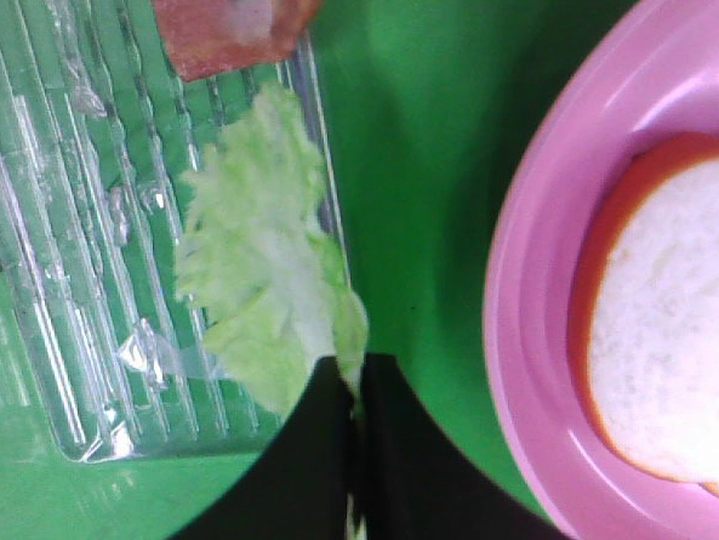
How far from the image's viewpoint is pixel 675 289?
15.4 cm

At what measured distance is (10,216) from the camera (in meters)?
0.197

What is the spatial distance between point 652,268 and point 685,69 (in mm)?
50

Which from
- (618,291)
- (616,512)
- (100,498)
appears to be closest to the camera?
(618,291)

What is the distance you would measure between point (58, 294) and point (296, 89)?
0.108 metres

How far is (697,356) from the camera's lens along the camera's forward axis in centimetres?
15.8

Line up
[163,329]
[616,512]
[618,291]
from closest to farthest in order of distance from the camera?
[618,291], [616,512], [163,329]

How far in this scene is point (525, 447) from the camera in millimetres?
167

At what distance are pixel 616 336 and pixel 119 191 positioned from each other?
0.153m

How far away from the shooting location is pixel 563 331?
17.0 centimetres

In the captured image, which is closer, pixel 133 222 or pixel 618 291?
pixel 618 291

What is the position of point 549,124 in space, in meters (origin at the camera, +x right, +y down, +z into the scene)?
(0.044, -0.033, 0.137)

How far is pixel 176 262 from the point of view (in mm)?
194

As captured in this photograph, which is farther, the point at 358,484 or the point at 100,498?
the point at 100,498

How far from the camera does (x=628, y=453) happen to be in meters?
0.172

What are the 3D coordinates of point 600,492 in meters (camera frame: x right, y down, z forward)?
(0.070, 0.065, 0.181)

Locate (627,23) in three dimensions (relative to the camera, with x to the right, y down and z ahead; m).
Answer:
(0.057, -0.053, 0.127)

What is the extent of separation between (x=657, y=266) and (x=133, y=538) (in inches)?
8.13

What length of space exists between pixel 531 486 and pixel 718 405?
53 millimetres

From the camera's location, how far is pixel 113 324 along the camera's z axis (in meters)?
0.205

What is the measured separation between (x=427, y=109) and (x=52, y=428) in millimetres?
175

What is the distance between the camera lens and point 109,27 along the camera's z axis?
17.4cm

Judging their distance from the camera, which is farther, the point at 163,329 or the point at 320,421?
the point at 163,329
